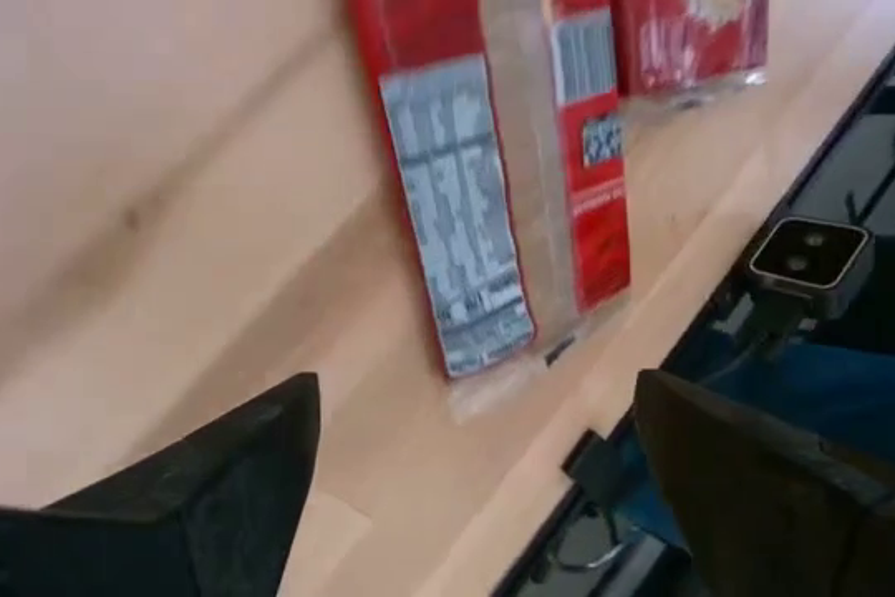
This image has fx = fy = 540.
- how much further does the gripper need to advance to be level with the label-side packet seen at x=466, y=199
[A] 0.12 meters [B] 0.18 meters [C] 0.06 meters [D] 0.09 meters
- [D] 0.09 meters
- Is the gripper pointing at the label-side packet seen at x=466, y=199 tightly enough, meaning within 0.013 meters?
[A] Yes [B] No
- [B] No
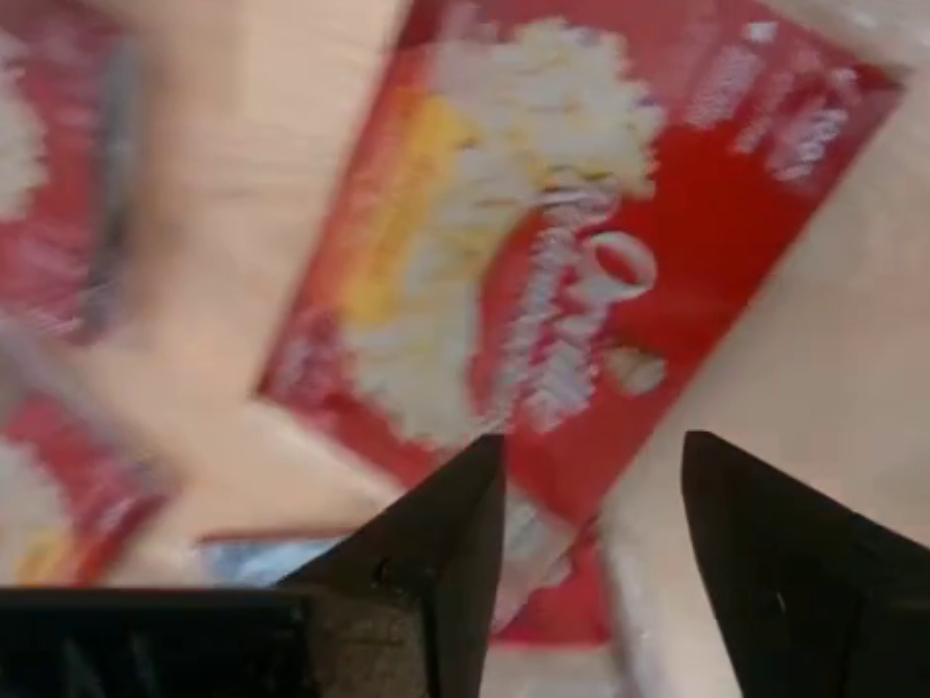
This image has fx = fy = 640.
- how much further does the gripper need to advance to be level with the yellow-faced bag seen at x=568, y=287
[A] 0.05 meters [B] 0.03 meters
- [A] 0.05 meters
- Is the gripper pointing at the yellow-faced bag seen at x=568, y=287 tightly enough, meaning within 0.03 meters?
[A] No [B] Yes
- [B] Yes
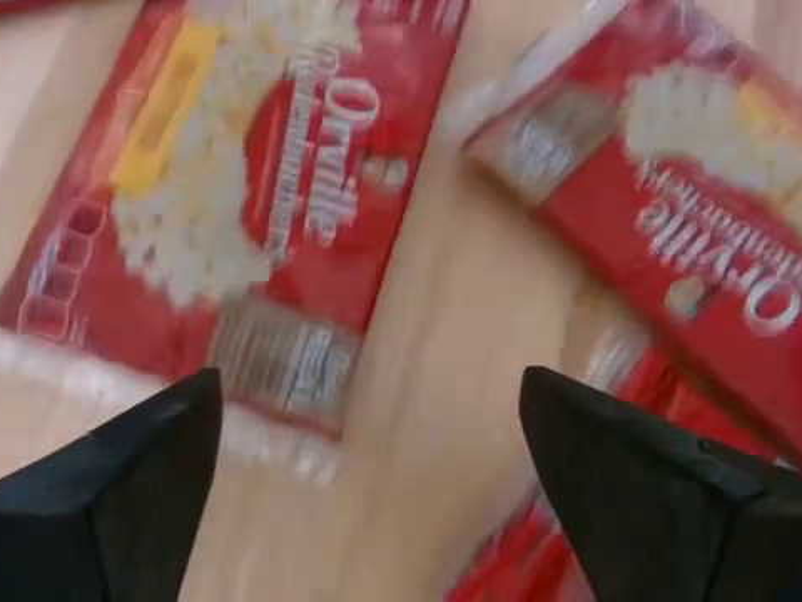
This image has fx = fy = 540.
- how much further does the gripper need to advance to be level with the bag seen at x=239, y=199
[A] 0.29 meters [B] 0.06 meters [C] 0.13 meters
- [B] 0.06 meters
